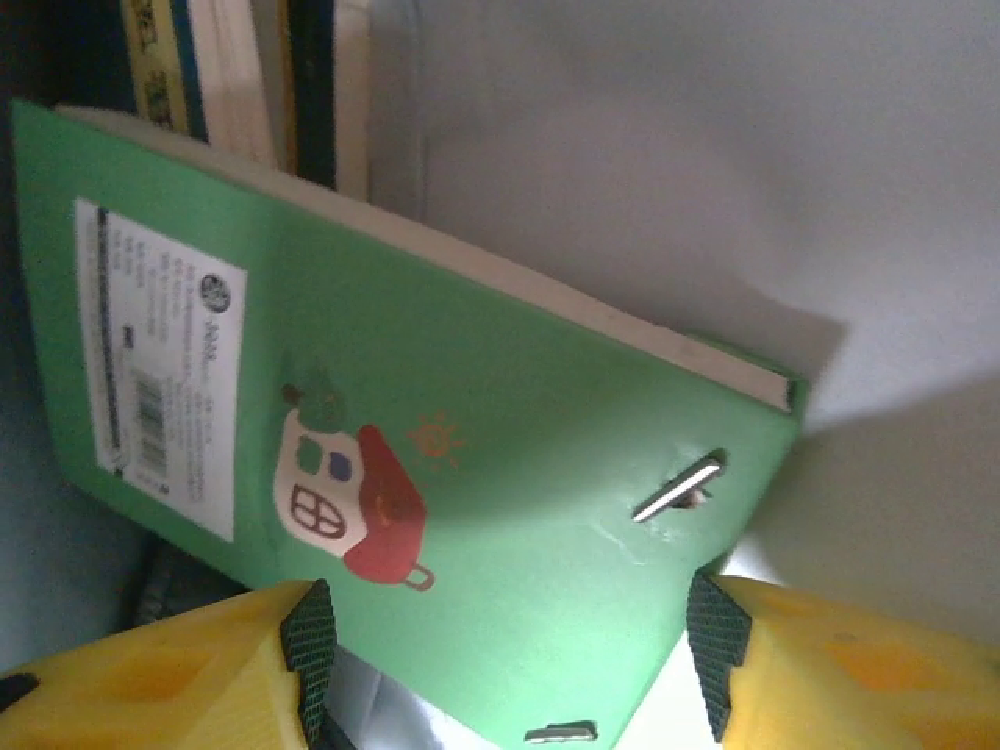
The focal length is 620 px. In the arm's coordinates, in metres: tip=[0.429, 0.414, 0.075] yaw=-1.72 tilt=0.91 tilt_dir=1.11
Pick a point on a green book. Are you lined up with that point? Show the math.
Green book: pixel (469, 391)
Spot straight below the gripper: (573, 580)
Gap right in the picture ≈ -0.014 m
Gap up in the picture ≈ 0.030 m
Picture right, in the arm's axes = (cos(yaw), sin(yaw)) = (cos(-1.72), sin(-1.72)) = (-0.149, -0.989)
Picture up, in the arm's axes = (-sin(yaw), cos(yaw)) = (0.989, -0.149)
Move = gap right · picture right + gap up · picture up = -0.014 · (-0.149, -0.989) + 0.030 · (0.989, -0.149) = (0.032, 0.009) m
New position = tip + move = (0.429, 0.414) + (0.032, 0.009) = (0.461, 0.423) m
Length of the move = √(0.032² + 0.009²) = 0.033 m
Lined up (within 0.02 m)? 0.033 ≥ 0.02, so no
